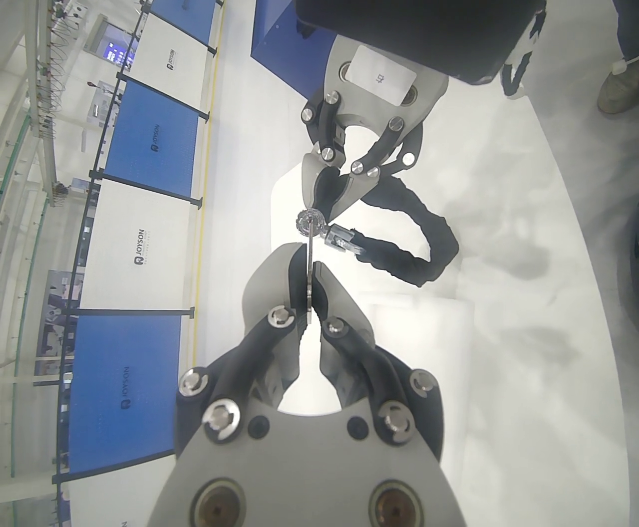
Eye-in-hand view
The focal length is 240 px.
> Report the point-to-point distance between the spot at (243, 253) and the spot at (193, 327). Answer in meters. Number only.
1.34
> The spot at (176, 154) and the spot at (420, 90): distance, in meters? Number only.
3.70
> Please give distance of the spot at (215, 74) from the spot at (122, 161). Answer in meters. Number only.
2.06
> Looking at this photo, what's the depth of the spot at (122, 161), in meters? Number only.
2.66
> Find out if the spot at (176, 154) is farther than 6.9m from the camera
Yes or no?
No
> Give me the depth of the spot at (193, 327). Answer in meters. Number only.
2.81
